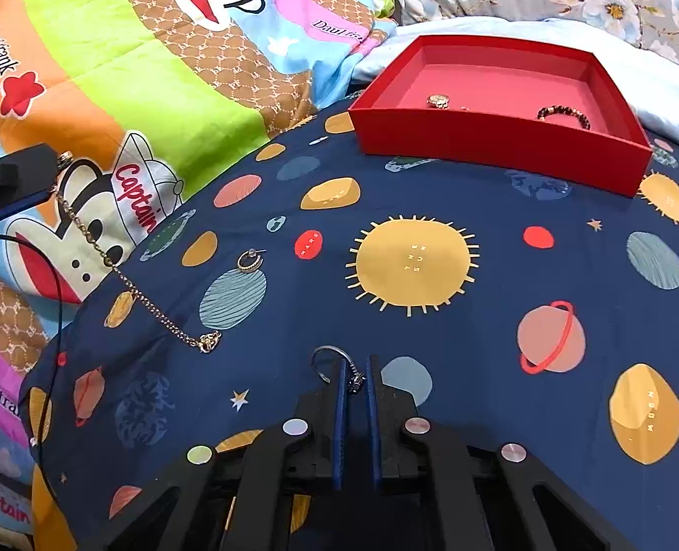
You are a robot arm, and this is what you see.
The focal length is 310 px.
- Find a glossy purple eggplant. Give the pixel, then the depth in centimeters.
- This image doesn't seem to have a glossy purple eggplant in it.
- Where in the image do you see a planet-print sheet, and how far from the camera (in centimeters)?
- [455, 195], 19.0cm
